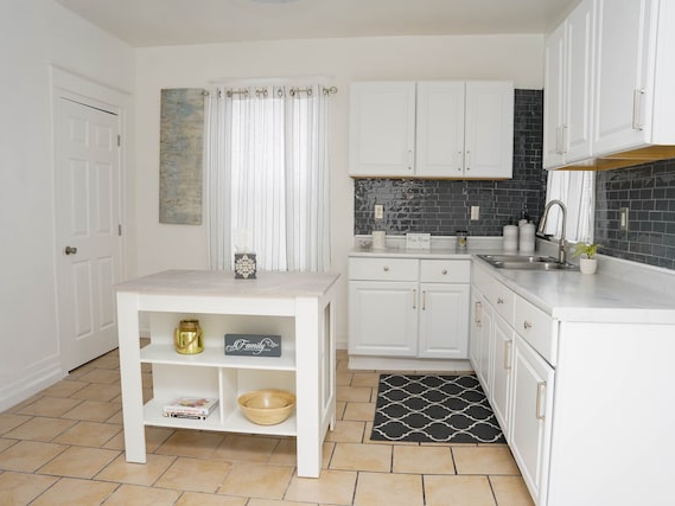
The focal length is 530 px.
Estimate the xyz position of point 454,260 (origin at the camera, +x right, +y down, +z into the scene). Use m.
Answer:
(0.88, 0.05, 3.94)

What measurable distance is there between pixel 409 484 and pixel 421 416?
2.56 feet

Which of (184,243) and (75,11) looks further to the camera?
(184,243)

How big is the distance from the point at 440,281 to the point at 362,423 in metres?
1.32

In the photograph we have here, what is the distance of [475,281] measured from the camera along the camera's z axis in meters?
3.78

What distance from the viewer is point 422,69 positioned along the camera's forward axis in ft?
14.6

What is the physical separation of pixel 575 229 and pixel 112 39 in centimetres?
397

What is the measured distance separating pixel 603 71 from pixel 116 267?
13.0 ft

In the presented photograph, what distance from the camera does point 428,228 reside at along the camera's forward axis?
14.8 feet

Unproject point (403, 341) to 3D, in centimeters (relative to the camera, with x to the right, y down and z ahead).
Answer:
(51, 68, 402)

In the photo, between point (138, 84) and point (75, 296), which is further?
point (138, 84)

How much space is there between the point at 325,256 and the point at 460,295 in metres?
1.24

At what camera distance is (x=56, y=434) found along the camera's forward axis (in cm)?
297

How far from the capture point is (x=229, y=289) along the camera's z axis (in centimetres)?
247

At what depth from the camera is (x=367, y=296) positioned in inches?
158

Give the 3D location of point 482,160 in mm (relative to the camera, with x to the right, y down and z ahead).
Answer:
(1123, -718, 4091)

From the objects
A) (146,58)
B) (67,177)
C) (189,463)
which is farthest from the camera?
(146,58)

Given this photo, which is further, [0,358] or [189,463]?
[0,358]

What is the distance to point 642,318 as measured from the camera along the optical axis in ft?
6.19

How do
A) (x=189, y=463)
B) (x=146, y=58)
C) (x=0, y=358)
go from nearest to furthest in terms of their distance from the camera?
(x=189, y=463)
(x=0, y=358)
(x=146, y=58)

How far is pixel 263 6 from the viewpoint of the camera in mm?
3832

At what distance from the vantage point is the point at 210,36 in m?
4.49

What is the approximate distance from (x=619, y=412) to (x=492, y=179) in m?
2.71
